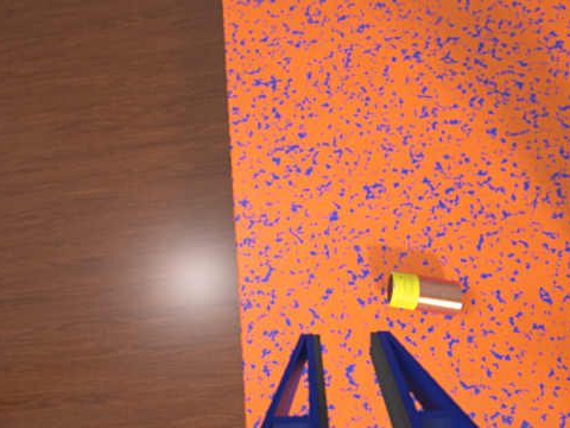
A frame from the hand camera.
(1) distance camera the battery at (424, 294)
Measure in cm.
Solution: 29.1cm
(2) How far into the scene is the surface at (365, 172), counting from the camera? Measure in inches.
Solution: 14.0in
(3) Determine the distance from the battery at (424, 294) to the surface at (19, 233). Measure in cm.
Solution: 127.7cm
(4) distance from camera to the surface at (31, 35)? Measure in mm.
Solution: 1280mm
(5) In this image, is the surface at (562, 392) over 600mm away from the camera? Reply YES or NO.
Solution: NO
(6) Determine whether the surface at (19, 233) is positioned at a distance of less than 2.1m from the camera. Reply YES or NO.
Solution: YES
